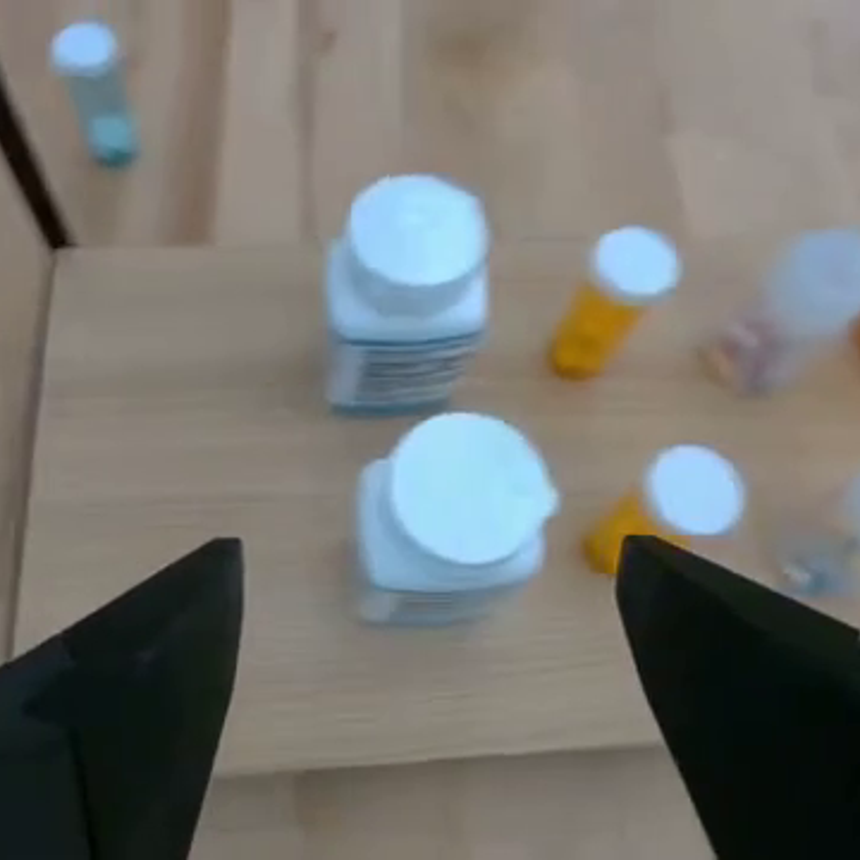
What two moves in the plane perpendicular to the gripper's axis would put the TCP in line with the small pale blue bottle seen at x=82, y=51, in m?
left 0.129 m, up 0.094 m

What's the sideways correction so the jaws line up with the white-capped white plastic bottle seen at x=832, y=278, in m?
right 0.142 m

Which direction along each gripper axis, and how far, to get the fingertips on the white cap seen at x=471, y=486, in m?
right 0.017 m, down 0.021 m, forward 0.074 m

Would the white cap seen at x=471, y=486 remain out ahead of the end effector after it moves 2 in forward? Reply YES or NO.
YES

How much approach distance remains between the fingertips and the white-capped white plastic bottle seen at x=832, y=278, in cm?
15.3 cm

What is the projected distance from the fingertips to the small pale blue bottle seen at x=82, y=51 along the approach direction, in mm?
271 mm

